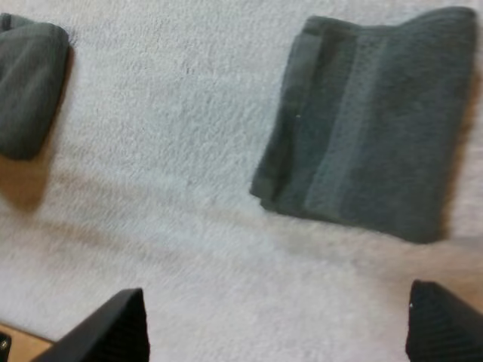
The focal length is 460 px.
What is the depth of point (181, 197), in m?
0.390
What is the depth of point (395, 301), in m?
0.306
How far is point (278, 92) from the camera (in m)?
0.365
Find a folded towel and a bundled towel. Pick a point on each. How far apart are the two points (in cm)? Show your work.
Folded towel: at (370, 121), depth ≈ 32.2 cm
Bundled towel: at (30, 86), depth ≈ 46.4 cm
Difference across the image ≈ 30.8 cm
Depth difference = 46.4 − 32.2 = 14.2 cm
Straight-line distance = √(difference across the image² + depth difference²) = √(30.8² + 14.2²) = 33.9 cm
